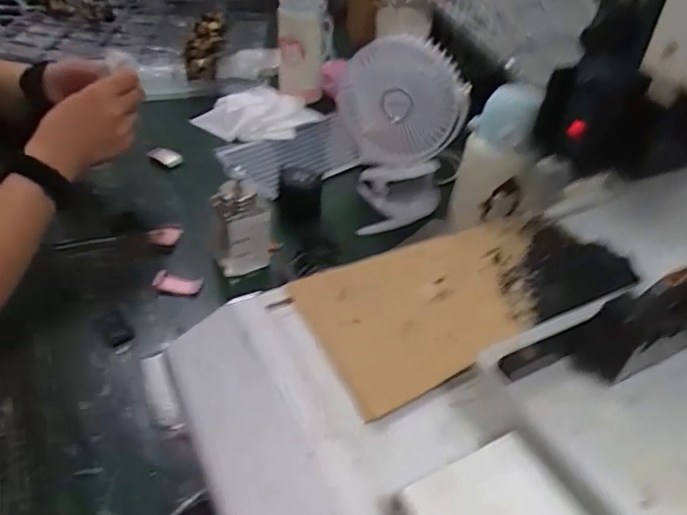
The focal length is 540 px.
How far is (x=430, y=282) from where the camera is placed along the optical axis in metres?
0.383

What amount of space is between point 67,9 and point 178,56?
0.257m

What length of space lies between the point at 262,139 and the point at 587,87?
1.550 feet

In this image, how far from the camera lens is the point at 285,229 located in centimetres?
68.5

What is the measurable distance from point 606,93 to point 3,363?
0.601 meters

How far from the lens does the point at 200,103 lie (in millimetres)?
919

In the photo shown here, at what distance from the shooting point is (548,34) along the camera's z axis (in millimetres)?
678

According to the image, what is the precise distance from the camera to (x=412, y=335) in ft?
1.135

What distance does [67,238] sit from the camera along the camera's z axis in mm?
606

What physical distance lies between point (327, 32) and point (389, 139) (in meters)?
0.285

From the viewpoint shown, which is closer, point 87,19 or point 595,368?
point 595,368

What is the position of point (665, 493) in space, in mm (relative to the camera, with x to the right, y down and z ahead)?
(142, 104, 239)

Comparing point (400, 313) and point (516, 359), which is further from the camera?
point (400, 313)

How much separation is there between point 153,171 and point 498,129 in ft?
1.504

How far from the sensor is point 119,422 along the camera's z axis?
17.36 inches

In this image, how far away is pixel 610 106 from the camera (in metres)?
0.507

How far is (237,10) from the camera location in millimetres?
1249

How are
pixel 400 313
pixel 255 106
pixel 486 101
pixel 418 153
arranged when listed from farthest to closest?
pixel 255 106
pixel 418 153
pixel 486 101
pixel 400 313

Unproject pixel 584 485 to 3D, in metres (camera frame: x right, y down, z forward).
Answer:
(0.109, 0.103, 0.245)

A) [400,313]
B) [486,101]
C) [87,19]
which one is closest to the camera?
[400,313]

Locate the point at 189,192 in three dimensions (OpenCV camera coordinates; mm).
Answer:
(-202, -86, 711)

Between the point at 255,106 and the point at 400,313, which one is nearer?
the point at 400,313

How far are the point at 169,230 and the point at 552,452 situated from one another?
0.497 m
